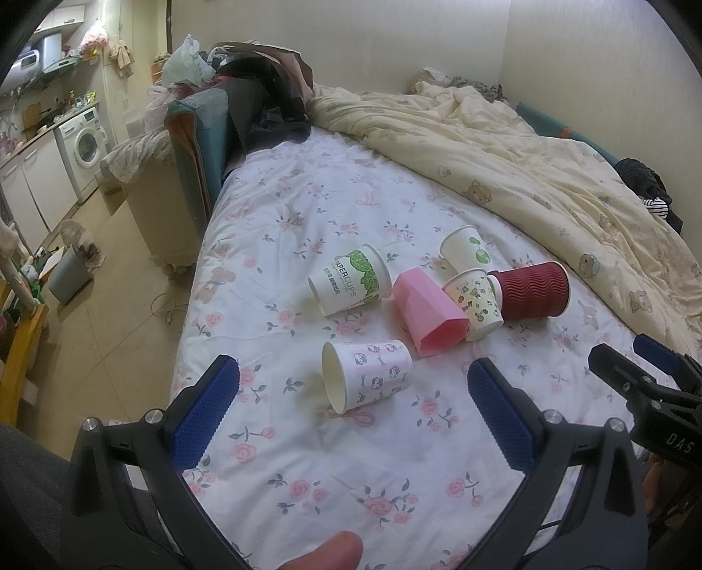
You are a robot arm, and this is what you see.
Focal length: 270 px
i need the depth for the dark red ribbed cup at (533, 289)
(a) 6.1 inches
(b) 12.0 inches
(b)
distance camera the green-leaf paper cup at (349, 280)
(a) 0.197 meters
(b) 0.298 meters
(b)
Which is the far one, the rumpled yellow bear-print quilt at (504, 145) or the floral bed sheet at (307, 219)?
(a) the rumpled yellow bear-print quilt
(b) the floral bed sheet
(a)
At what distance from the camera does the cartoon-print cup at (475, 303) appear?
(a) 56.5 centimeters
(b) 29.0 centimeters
(b)
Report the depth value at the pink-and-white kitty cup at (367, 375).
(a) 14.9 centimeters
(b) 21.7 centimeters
(b)
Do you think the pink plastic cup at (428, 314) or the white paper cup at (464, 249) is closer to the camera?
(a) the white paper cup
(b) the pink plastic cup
(b)
